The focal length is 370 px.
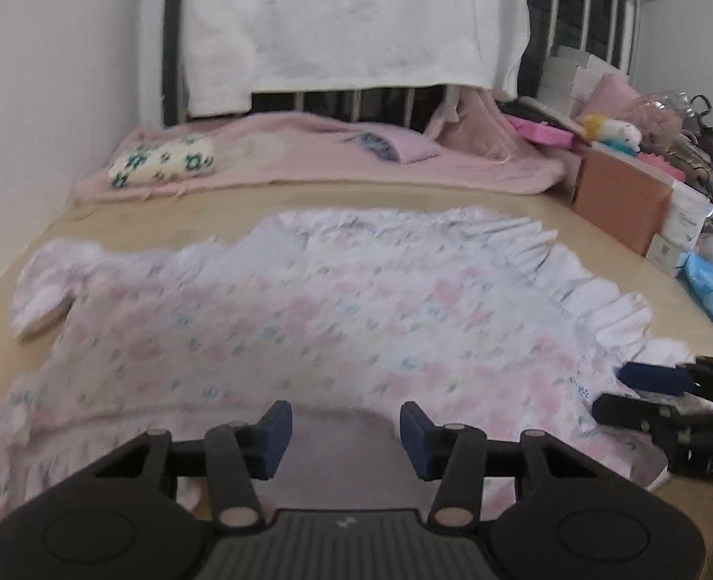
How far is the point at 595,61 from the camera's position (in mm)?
621

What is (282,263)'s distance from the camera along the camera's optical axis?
301mm

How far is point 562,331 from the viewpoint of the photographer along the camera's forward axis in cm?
24.0

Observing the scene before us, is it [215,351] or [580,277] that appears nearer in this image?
[215,351]

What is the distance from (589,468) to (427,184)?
554 mm

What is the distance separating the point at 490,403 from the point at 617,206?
52.2 cm

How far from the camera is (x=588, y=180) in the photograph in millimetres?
551

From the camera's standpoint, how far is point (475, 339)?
0.753 ft

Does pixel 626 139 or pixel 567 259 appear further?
pixel 626 139

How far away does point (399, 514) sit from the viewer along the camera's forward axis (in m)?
0.058

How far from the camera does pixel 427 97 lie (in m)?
0.801

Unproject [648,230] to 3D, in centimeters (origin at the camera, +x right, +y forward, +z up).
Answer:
(45.8, 44.2, 10.7)

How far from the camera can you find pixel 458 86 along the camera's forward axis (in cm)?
72.2

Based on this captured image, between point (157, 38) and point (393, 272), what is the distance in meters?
0.877

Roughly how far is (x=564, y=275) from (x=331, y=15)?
0.675m

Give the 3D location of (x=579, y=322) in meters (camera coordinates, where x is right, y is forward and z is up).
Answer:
(0.178, 0.255, -0.022)

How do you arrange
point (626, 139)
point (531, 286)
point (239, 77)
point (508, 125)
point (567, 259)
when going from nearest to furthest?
point (531, 286) → point (567, 259) → point (626, 139) → point (239, 77) → point (508, 125)

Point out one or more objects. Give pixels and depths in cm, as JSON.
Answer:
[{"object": "flower-print pillow", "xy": [161, 162], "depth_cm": 44.8}]
